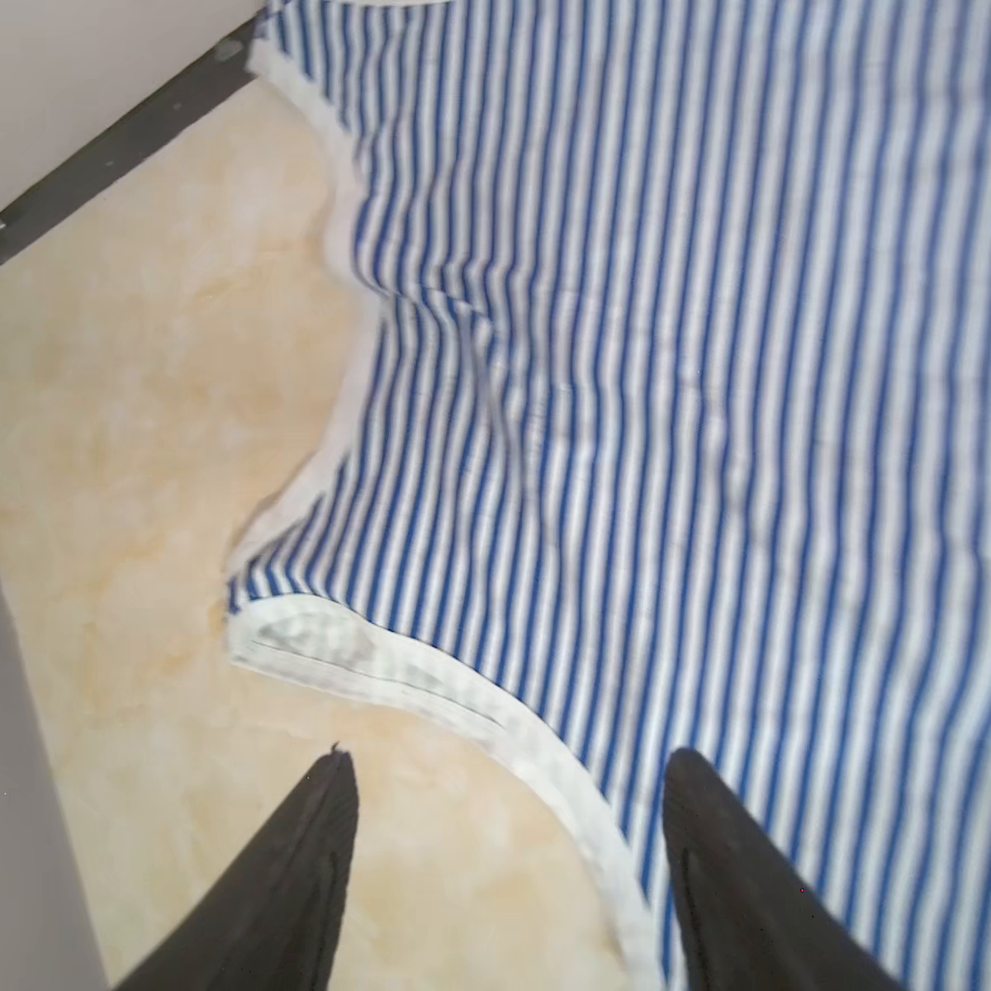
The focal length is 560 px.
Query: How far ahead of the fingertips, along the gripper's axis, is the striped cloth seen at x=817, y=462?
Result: 0.110 metres.
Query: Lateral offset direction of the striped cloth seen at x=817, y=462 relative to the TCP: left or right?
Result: Right.
